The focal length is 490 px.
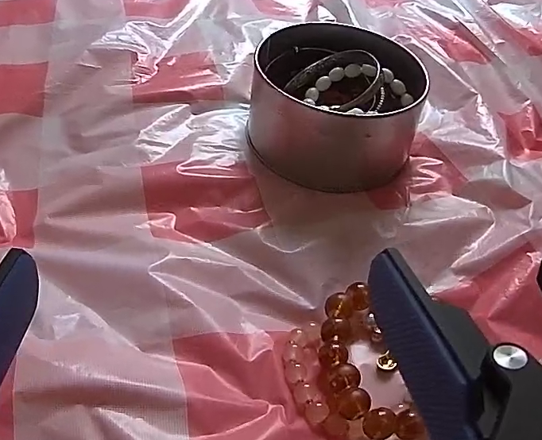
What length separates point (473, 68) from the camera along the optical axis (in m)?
0.332

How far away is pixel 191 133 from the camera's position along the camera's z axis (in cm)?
26.9

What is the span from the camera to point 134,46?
0.315 metres

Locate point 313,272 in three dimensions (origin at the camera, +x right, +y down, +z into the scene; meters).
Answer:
(0.019, 0.023, 0.215)

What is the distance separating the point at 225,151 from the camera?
0.862 feet

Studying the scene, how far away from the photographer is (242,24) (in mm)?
357

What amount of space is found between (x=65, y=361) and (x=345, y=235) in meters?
0.135

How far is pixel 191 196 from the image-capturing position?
0.238m

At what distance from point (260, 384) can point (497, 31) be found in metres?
0.362

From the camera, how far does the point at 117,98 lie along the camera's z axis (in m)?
0.280

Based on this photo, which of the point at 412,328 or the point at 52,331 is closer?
the point at 412,328

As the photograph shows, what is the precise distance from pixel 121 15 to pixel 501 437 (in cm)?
37.2

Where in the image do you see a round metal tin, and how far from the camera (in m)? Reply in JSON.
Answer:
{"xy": [327, 144], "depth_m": 0.236}

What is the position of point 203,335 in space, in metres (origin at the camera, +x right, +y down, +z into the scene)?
(-0.024, 0.045, 0.184)

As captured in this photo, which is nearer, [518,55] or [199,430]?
[199,430]

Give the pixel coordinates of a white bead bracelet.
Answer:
(350, 77)

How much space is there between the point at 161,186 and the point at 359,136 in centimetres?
10.0

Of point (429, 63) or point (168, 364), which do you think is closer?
point (168, 364)

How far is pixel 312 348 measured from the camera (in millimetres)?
187
